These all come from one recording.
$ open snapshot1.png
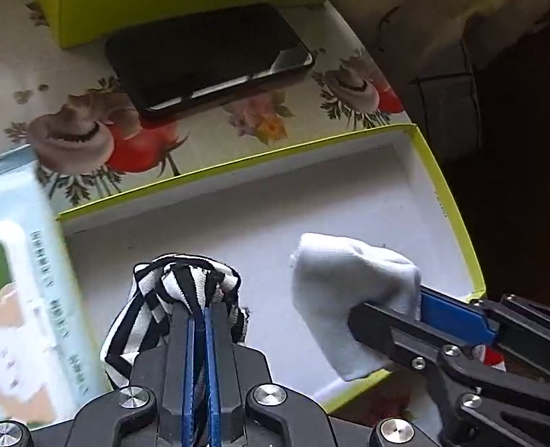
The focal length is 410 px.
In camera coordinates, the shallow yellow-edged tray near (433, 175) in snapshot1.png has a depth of 32.5 cm.
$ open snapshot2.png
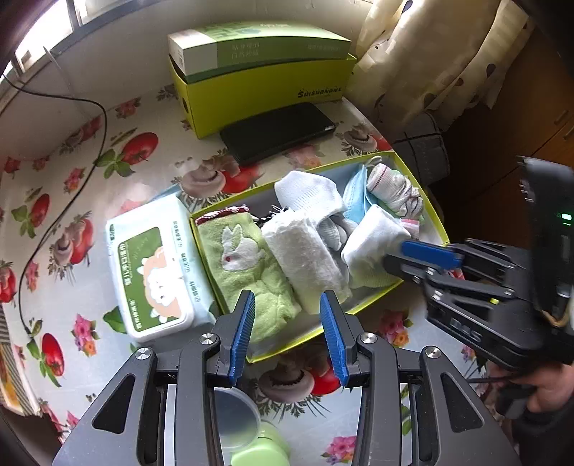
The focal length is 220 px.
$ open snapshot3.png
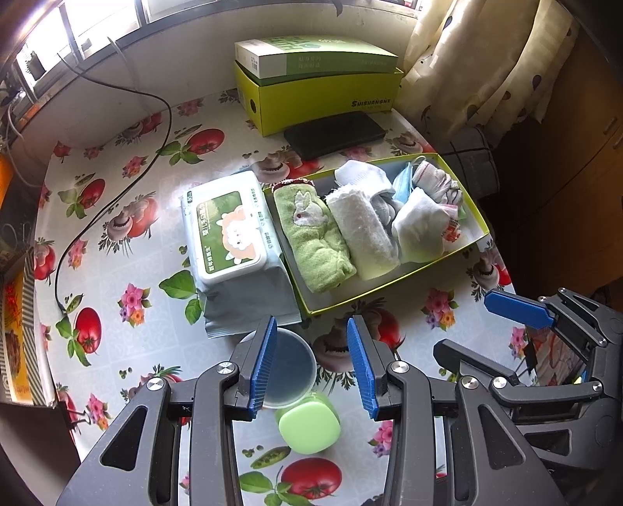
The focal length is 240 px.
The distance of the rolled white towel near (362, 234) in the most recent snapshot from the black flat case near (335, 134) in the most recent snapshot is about 20.7 cm.
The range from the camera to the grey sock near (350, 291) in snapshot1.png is 17.2 cm.
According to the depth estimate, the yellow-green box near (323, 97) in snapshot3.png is 32.0 cm from the camera.
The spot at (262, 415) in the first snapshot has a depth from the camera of 7.5 cm.
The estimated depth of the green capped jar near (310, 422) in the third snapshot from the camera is 16.5 cm.
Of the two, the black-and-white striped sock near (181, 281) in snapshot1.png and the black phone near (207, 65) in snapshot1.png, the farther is the black phone.
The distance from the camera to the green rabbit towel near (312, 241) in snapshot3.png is 22.4 cm.
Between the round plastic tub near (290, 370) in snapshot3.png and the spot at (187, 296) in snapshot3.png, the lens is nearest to the round plastic tub near (290, 370) in snapshot3.png.
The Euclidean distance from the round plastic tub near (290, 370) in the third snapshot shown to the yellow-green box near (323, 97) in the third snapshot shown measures 38.0 cm.
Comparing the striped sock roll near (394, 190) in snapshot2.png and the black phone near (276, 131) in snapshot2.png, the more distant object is the black phone.
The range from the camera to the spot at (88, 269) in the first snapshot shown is 21.2 cm.
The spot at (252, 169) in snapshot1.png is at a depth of 25.4 cm.
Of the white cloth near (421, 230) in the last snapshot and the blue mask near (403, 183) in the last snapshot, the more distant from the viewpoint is the blue mask.
